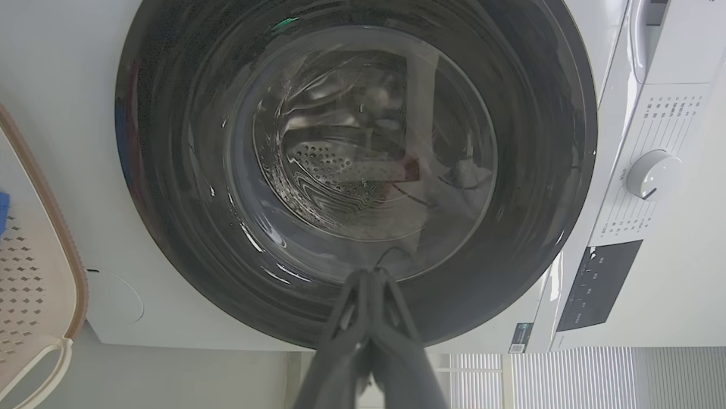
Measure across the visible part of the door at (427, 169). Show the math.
Actual span ≈ 48.9 cm
Endpoints: (123, 169), (593, 169)
Apparent span = 593 - 123 = 470 px
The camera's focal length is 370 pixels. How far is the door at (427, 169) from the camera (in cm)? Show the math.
Depth = focal length * actual span / apparent span = 370 * 48.9 / 470 = 38.5 cm
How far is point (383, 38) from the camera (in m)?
0.362
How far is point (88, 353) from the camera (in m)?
0.614
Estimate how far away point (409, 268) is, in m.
0.495
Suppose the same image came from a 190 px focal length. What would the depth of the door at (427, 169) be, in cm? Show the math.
Depth = focal length * actual span / apparent span = 190 * 48.9 / 470 = 19.8 cm
